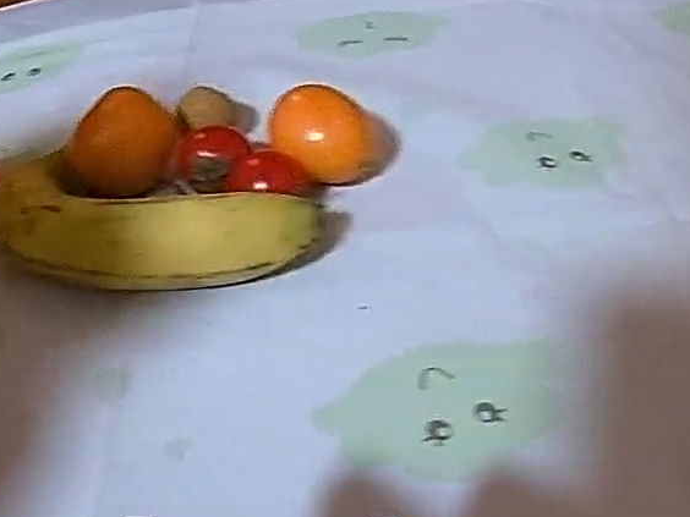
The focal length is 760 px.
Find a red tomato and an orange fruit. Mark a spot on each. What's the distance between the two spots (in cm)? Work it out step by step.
Red tomato: pixel (258, 174), depth: about 24.8 cm
Orange fruit: pixel (122, 141), depth: about 26.1 cm
Difference across the image: about 5.1 cm
Depth difference = 26.1 - 24.8 = 1.3 cm
Total distance = sqrt(difference across the image^2 + depth difference^2) = sqrt(5.1^2 + 1.3^2) = 5.3 cm
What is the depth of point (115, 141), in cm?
26.0
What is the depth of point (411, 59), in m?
0.31
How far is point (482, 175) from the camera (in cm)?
25.7
